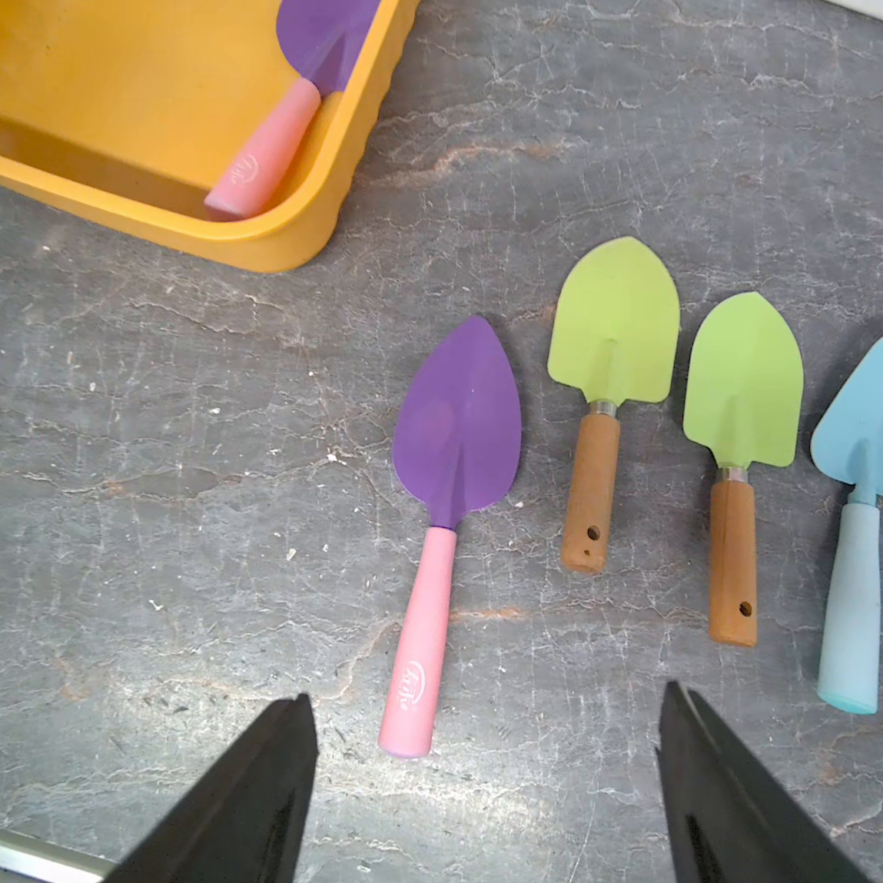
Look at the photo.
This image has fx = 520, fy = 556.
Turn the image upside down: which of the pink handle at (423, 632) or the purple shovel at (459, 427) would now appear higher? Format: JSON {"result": "the pink handle"}
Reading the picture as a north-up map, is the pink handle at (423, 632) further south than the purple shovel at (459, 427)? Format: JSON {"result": "yes"}
